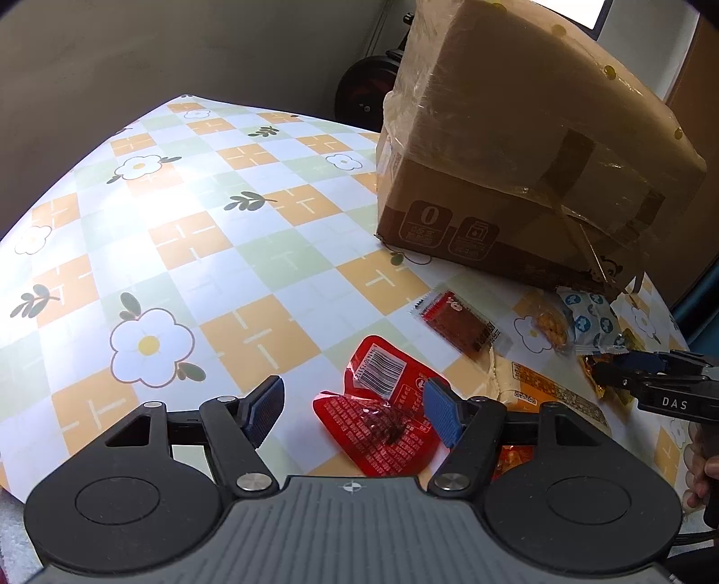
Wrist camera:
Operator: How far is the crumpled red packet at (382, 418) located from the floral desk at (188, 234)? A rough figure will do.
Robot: Approx. 7 in.
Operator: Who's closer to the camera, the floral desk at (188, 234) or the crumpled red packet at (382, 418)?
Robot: The crumpled red packet.
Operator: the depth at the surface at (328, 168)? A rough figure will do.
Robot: Approx. 13 in.
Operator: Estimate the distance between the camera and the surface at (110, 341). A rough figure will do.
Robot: Approx. 6 in.
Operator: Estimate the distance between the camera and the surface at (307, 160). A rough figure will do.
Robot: Approx. 13 in.
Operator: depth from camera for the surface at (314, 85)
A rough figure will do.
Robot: Approx. 46 in.
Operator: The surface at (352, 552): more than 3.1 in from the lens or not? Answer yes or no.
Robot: No.
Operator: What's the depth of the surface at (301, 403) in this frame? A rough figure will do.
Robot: Approx. 6 in.
